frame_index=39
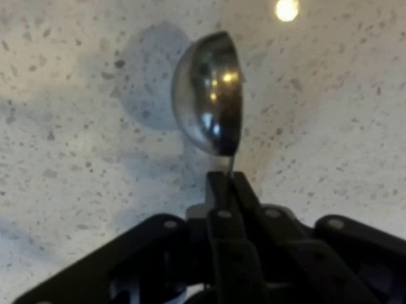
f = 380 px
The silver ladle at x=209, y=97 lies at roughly 5.2 inches from the camera.
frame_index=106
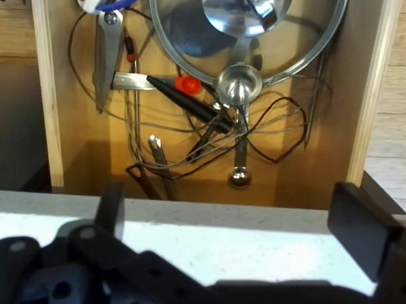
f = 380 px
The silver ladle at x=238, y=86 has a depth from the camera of 14.7 inches.
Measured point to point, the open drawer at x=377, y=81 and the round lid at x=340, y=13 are 3.5 inches apart.
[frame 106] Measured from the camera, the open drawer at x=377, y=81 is 12.1 inches away.
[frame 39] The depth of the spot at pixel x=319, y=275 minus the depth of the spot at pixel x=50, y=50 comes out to -1.5 inches.
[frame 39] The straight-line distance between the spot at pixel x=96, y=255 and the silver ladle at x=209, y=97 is 2.5 inches.
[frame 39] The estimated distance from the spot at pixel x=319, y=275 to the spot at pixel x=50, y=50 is 4.4 inches.
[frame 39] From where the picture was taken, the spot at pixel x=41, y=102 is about 5.4 inches away.
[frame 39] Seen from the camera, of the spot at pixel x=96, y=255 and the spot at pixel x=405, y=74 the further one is the spot at pixel x=405, y=74.
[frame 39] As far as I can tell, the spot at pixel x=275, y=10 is 6.0 inches from the camera.
